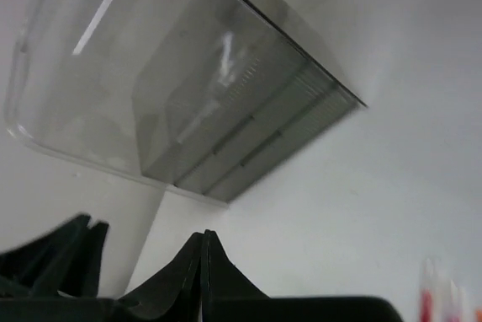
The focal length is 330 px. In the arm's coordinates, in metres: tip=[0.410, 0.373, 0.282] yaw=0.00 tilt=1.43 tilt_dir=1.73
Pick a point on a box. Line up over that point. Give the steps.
Box: pixel (199, 92)
Going straight down, the gripper lands at: (418, 302)
Gap right in the picture ~ -0.088 m
Gap up in the picture ~ 0.196 m
Picture right, in the arm's axes = (cos(yaw), sin(yaw)) = (cos(0.00), sin(0.00)) = (1.000, 0.000)
Picture up, in the arm's axes = (-sin(yaw), cos(yaw)) = (0.000, 1.000)
Move = gap right * picture right + gap up * picture up = -0.088 * (1.000, 0.000) + 0.196 * (0.000, 1.000) = (-0.088, 0.196) m
New position = tip + move = (0.410, 0.373) + (-0.088, 0.196) = (0.322, 0.569) m
Length of the move = sqrt((-0.088)**2 + 0.196**2) = 0.215 m
Lined up before moving (within 0.02 m)? 0.215 >= 0.02, so no
